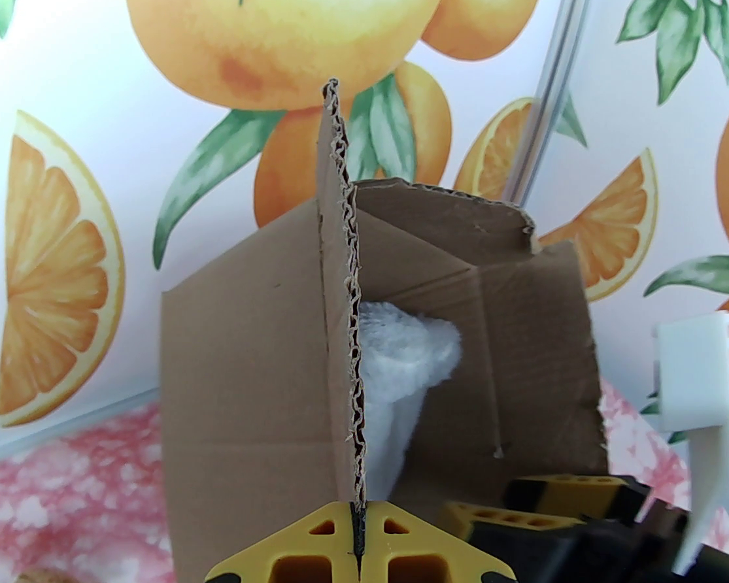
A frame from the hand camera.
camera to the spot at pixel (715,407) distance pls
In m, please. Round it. Somewhere near 0.11m.
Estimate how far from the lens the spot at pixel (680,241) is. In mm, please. I'd estimate 483mm.
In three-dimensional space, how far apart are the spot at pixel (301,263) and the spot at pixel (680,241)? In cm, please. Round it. Close to 57cm.
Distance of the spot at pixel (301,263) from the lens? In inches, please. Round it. 6in.
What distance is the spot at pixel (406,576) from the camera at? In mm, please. Looks like 69mm.
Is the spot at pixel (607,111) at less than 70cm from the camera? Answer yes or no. Yes
